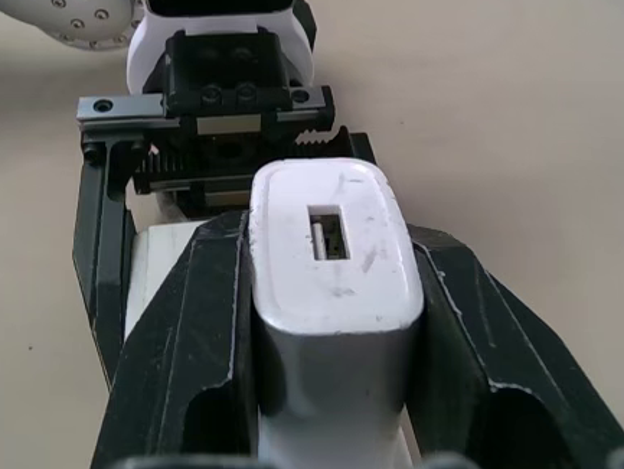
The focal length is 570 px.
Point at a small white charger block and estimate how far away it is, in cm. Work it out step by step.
Location: (336, 287)
Edges: (259, 335), (414, 328)
Span in pixels = √((414 - 259)² + (335 - 328)²) = 155 px
True span ≈ 1.9 cm
Distance from the camera = focal length × true span / span in pixels = 570 × 1.9 / 155 = 7.0 cm
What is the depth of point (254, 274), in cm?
7.5
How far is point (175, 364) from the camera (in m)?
0.060
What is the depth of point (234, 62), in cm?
17.1
